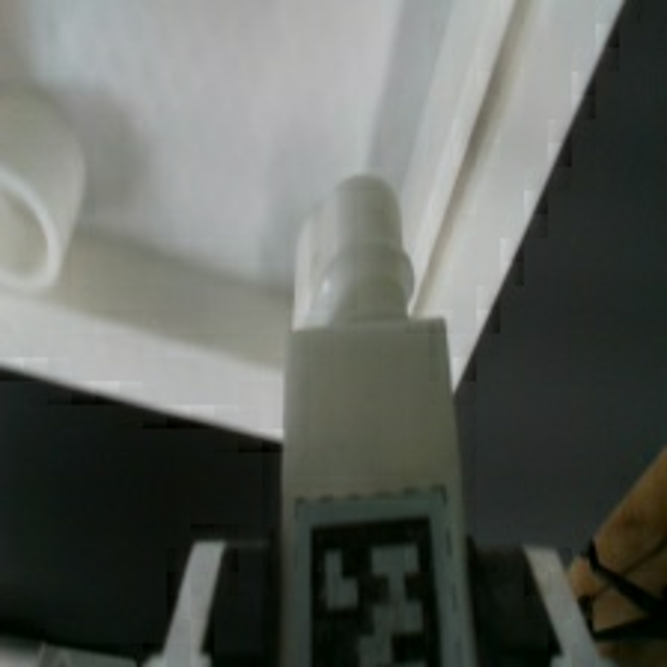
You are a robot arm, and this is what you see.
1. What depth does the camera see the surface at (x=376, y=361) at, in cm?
Around 8.4 cm
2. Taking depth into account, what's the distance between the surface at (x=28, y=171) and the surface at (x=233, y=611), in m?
Around 0.136 m
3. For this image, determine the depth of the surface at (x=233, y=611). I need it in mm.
Around 75 mm
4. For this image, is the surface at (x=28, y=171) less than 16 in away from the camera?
Yes
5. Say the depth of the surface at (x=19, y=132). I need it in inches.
Around 6.4 in
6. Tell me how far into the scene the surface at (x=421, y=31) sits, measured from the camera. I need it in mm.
Around 156 mm
